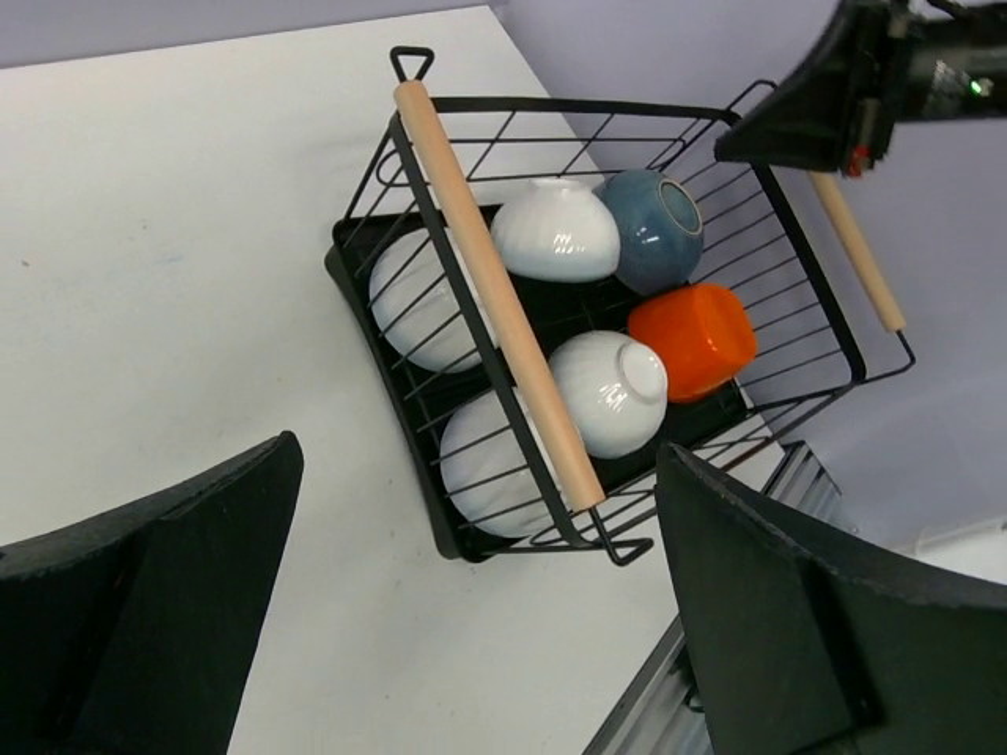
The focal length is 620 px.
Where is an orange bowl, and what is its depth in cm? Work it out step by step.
Pixel: (697, 326)
Opposite edges: (669, 292), (724, 383)
Size in the image = √((724 - 669)² + (383 - 292)²) = 106 px
Actual size ≈ 10.1 cm
Distance = focal length × actual size / size in the image = 620 × 10.1 / 106 = 59.1 cm
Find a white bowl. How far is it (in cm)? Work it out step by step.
Pixel: (554, 232)
Opposite edges: (555, 180), (555, 280)
Size in the image = 280 - 180 = 100 px
Actual size ≈ 8.4 cm
Distance = focal length × actual size / size in the image = 620 × 8.4 / 100 = 52.1 cm
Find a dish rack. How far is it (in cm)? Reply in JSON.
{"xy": [784, 298], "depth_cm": 71.3}
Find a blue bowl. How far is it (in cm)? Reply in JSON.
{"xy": [658, 220], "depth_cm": 59.4}
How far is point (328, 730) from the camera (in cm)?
42.1
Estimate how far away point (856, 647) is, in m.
0.064
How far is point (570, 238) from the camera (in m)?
0.516
